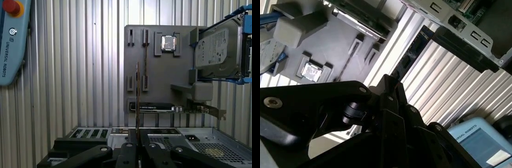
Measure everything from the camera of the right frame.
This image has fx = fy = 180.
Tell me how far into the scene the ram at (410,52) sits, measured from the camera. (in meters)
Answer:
0.15 meters
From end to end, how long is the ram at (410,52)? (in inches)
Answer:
2 inches
